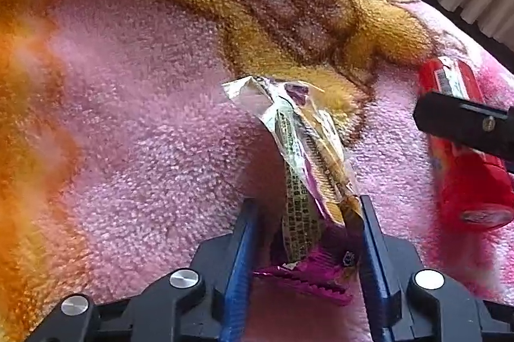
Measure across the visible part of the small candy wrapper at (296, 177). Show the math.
Actual size ≈ 7.1 cm
Edges: (280, 81), (317, 296)
Apparent size = √((317 - 280)² + (296 - 81)²) = 218 px
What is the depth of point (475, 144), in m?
0.124
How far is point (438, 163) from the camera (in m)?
0.149
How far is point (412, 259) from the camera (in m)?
0.088
